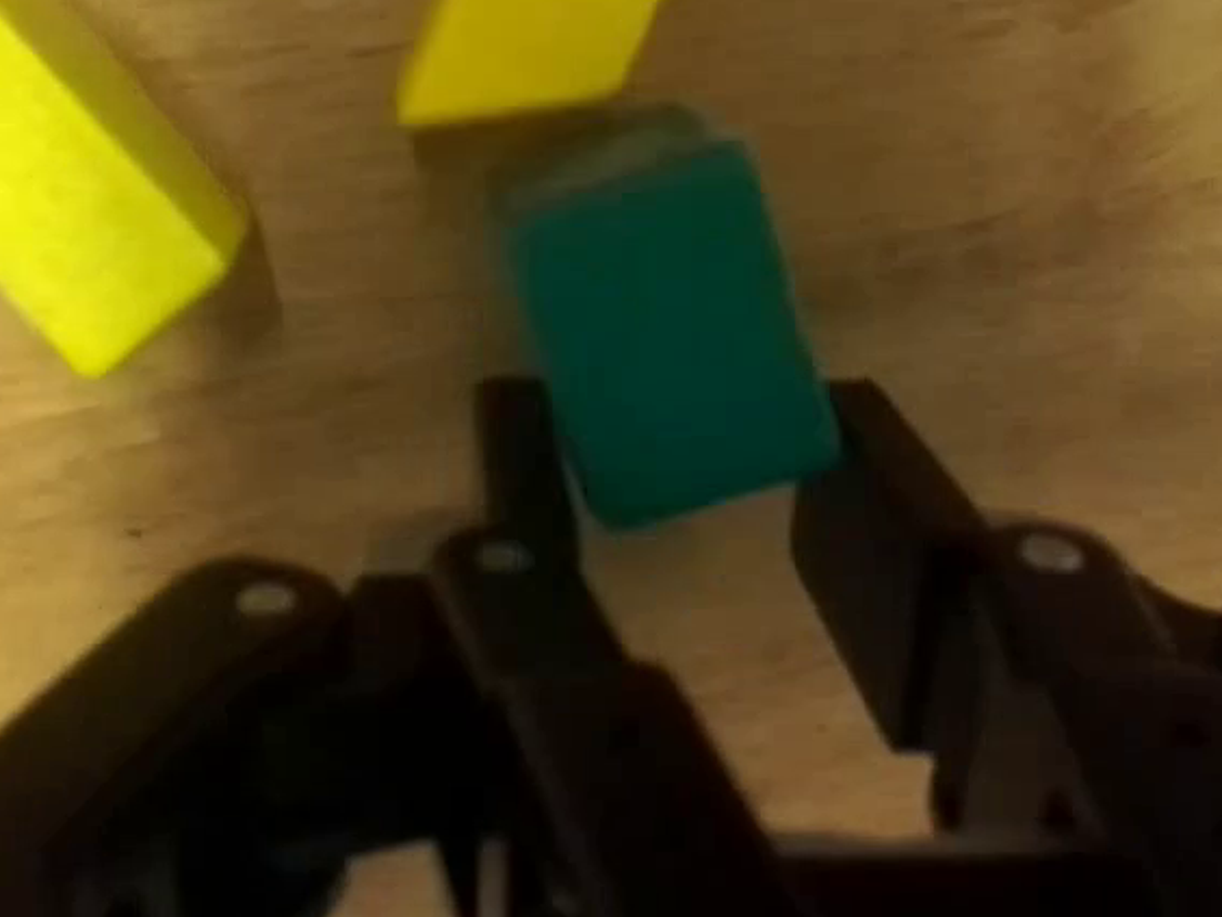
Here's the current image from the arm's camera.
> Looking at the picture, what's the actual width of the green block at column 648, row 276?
About 24 mm.
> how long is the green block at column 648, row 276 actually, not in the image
About 36 mm.
